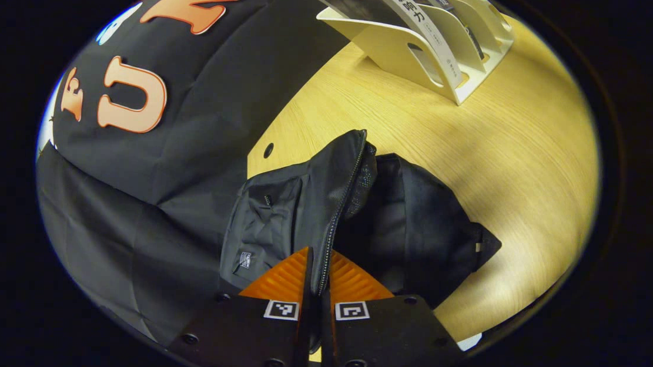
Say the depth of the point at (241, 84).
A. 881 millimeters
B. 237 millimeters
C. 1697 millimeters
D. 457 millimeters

D

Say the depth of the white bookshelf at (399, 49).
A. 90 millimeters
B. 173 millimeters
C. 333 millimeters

B

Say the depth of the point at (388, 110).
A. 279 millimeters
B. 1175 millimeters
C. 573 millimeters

A

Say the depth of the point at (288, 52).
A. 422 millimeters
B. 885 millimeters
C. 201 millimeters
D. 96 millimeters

A

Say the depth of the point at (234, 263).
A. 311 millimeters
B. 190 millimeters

A

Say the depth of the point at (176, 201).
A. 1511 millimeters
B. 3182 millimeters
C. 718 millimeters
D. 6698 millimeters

C

